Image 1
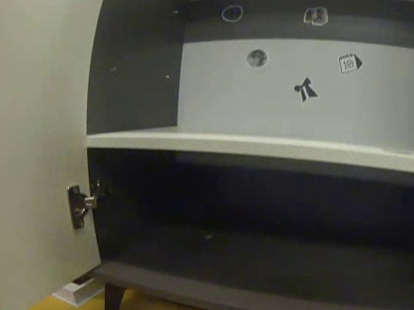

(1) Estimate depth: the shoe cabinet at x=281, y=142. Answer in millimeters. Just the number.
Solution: 288
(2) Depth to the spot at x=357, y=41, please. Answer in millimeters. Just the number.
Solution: 500
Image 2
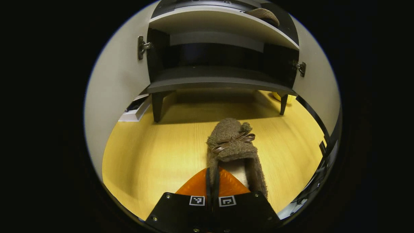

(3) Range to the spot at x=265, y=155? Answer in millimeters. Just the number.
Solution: 237
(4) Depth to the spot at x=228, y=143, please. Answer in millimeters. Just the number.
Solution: 154
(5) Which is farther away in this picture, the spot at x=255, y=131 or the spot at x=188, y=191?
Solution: spot at x=255, y=131
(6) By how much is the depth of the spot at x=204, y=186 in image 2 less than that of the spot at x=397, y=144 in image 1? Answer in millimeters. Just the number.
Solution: 403
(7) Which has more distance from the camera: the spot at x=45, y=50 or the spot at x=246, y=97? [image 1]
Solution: spot at x=246, y=97
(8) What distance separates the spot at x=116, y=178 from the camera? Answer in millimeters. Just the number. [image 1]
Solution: 462
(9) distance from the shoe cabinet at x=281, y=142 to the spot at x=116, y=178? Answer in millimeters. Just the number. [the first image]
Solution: 272
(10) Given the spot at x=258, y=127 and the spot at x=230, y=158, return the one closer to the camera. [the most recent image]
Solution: spot at x=230, y=158
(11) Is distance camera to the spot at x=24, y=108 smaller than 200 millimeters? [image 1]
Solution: No.
